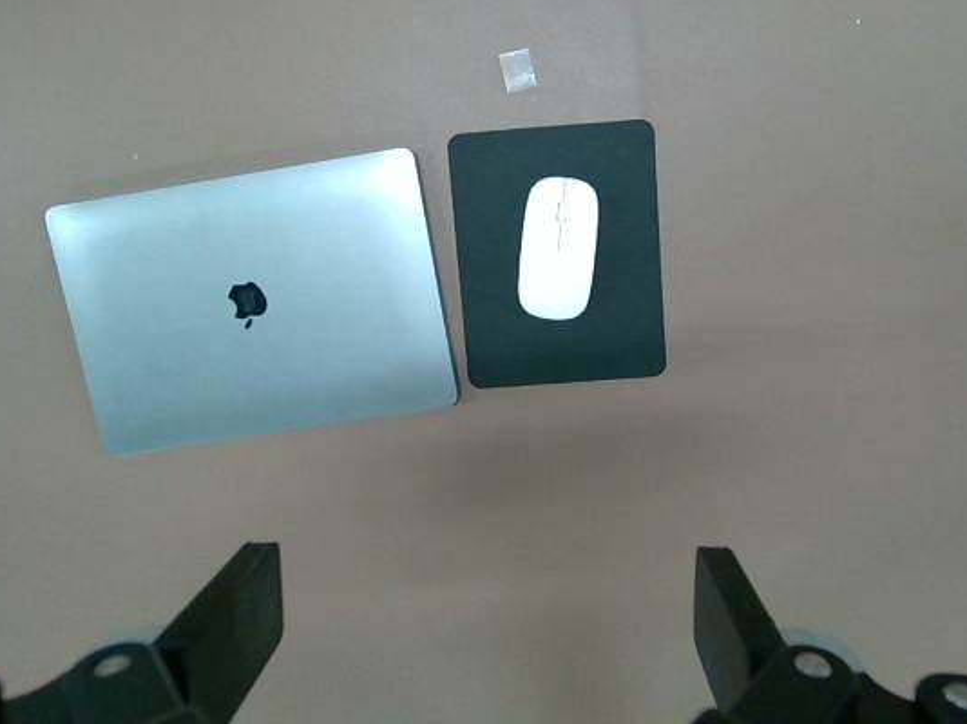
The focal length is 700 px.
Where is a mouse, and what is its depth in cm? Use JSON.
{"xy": [558, 234], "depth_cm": 55.8}
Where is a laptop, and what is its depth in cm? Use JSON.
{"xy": [258, 303], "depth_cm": 56.4}
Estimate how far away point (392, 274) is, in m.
0.56
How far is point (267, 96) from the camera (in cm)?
55.1
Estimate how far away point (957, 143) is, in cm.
54.9
